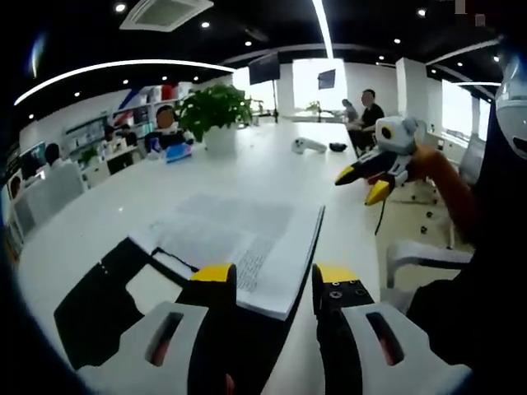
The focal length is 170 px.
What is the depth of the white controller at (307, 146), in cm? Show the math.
True size ≈ 13.0 cm
Endpoints: (291, 146), (325, 146)
Apparent size = 325 - 291 = 34 px
Distance from the camera = focal length * true size / apparent size = 170 * 13.0 / 34 = 65.0 cm
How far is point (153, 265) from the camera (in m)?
0.195
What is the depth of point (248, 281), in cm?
17.0
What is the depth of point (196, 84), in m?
5.290
